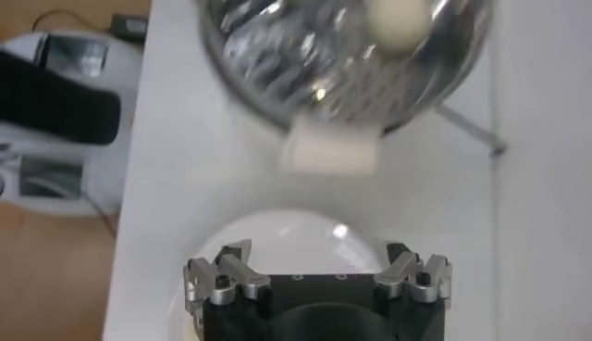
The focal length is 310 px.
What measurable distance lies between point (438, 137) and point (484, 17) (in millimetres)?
242

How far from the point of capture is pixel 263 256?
44.2 cm

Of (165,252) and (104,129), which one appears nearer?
(165,252)

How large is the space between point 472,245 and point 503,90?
28.0 centimetres

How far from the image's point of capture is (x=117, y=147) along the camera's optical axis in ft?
3.01

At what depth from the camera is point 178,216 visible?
1.440 feet

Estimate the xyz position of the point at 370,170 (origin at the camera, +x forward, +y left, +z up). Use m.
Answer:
(0.288, -0.068, 0.005)

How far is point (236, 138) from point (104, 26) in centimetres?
111.7

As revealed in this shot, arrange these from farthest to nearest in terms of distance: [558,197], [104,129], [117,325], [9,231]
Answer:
[9,231] > [104,129] > [558,197] > [117,325]

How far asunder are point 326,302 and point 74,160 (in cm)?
102.1

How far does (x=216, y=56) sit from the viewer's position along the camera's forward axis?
26.4 cm

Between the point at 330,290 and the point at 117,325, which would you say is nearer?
the point at 330,290

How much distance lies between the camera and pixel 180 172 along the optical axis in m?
0.45

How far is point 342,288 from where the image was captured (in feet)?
0.50

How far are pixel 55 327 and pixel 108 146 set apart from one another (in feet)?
2.21

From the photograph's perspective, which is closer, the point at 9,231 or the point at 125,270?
the point at 125,270

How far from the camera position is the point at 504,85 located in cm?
53.9

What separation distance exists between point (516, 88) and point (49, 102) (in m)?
1.04

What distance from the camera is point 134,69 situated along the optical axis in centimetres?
97.2

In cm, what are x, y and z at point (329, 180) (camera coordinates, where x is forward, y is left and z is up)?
(47.8, -4.9, -0.6)

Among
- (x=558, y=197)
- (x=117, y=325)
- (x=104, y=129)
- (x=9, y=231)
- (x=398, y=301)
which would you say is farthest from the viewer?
(x=9, y=231)

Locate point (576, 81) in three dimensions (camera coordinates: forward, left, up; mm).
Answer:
(558, -515, 176)

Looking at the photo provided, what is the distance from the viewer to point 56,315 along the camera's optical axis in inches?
41.07
